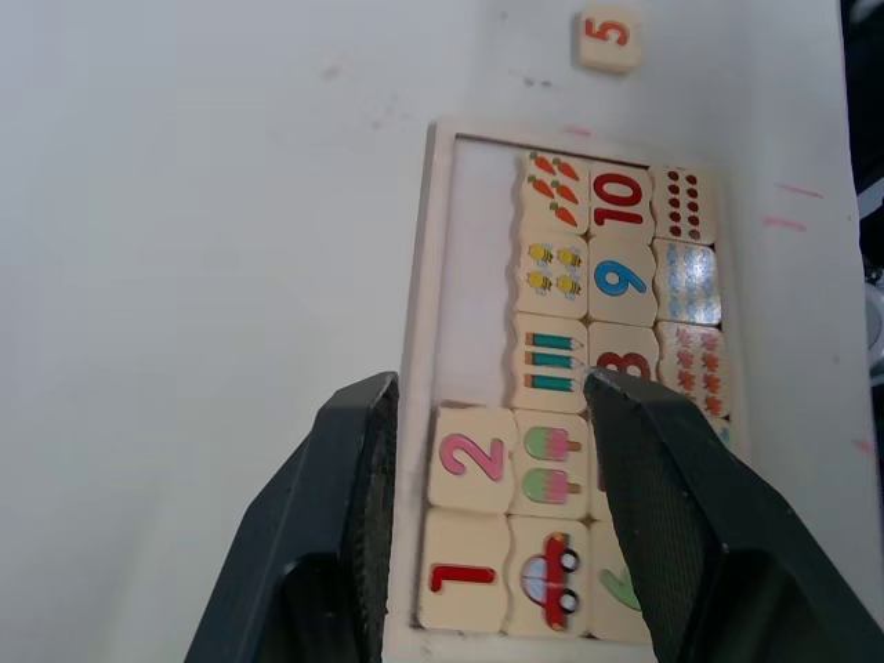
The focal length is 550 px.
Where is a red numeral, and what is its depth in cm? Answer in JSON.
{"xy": [439, 572], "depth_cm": 17.0}
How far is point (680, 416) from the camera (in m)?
0.07
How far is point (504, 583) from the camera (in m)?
0.17
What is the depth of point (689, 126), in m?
0.25
